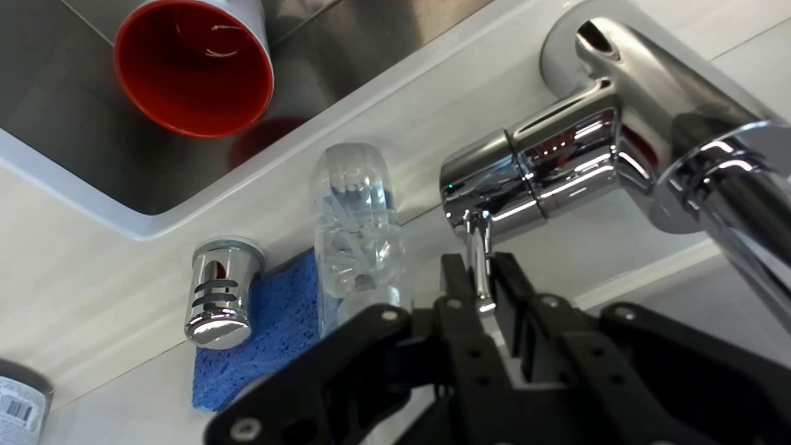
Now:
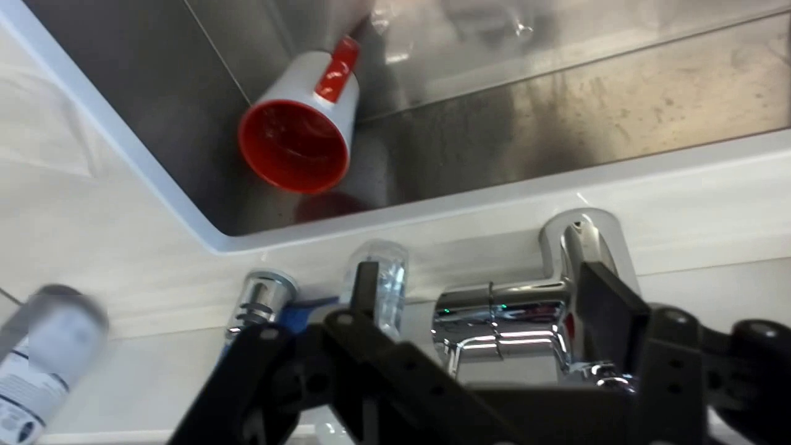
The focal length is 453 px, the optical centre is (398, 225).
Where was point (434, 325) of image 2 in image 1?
[446, 207]
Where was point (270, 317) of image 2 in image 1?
[237, 292]
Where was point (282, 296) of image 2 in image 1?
[246, 266]
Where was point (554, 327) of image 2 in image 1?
[611, 148]
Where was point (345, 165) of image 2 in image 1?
[270, 79]
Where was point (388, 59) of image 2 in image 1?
out of view
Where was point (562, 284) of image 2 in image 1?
[605, 86]
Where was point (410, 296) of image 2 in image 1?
[403, 209]
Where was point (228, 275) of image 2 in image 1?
[171, 264]
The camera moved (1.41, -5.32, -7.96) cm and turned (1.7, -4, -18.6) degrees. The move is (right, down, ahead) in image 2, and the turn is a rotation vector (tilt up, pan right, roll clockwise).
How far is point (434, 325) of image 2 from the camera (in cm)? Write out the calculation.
Match in image 1: (446, 207)
Lens distortion: small
With the camera's turn undone = (446, 207) rotated by (-1.7, 4, 18.6) degrees = (479, 242)
Disparity in y = 242 − 325 = -83 px
Pixels from centre = 242 − 225 = 17 px
Depth = (focal length × move down − pixels from centre × move ahead) / disparity = (453 × (-5.32) − 17 × (-7.96)) / (-83) = (-2409.96 − (-135.32)) / (-83) = -2274.64 / (-83) = 27.4 cm
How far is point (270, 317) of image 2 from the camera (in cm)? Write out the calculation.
Match in image 1: (237, 292)
Lens distortion: small
With the camera's turn undone = (237, 292) rotated by (-1.7, 4, 18.6) degrees = (256, 255)
Disparity in y = 255 − 317 = -62 px
Pixels from centre = 255 − 225 = 30 px
Depth = (focal length × move down − pixels from centre × move ahead) / disparity = (453 × (-5.32) − 30 × (-7.96)) / (-62) = (-2409.96 − (-238.8)) / (-62) = -2171.16 / (-62) = 35.0 cm
